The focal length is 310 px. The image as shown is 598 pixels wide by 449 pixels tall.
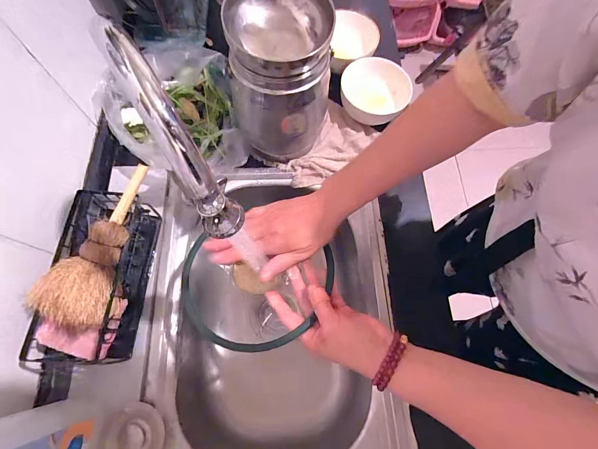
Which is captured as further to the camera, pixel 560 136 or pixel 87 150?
pixel 87 150

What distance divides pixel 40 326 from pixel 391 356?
45.4 cm

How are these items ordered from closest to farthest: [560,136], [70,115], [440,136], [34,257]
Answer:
1. [560,136]
2. [440,136]
3. [34,257]
4. [70,115]

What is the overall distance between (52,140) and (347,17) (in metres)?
0.608

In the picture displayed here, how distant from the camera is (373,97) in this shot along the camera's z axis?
650 mm

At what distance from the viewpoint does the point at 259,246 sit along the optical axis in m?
0.400

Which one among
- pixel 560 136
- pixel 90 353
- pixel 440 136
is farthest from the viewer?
pixel 90 353

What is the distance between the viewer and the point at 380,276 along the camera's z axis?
21.95 inches

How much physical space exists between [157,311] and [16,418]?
0.649 feet

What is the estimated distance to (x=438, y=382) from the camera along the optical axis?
0.306 metres

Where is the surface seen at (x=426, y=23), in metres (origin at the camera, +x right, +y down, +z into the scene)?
(0.705, -1.114, 1.706)

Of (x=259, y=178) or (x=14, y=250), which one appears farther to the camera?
(x=259, y=178)

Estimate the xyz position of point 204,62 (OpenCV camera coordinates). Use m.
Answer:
(-0.182, -0.312, 0.592)

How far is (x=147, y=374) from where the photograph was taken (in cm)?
48.0

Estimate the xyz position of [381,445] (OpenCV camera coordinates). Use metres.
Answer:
(0.125, 0.334, 0.466)

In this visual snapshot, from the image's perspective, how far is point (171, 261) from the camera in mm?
544

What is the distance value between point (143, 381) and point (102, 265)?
0.643ft

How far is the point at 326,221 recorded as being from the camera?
39.1 cm

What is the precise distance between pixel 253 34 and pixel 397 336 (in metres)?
0.446

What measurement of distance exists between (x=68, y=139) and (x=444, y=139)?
24.35 inches

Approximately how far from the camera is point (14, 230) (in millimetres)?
503

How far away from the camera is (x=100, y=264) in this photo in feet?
1.369

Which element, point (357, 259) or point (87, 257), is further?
point (357, 259)
